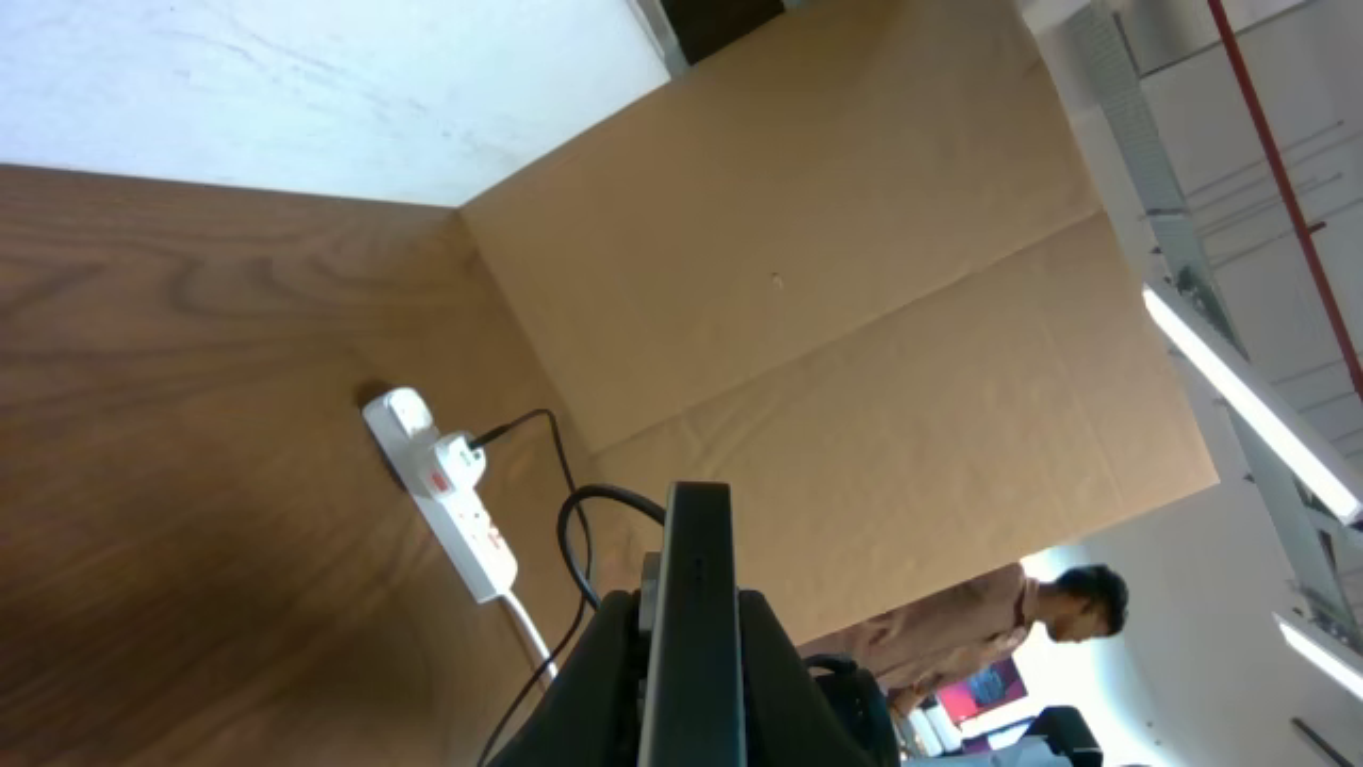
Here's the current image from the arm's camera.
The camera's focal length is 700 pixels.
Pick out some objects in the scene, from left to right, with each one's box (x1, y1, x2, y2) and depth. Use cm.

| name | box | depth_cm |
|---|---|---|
| white power strip | [362, 388, 518, 603] | 58.3 |
| brown cardboard sheet | [462, 0, 1099, 450] | 89.7 |
| brown cardboard sheet | [598, 215, 1216, 641] | 93.6 |
| fluorescent tube light | [1144, 283, 1363, 522] | 253.9 |

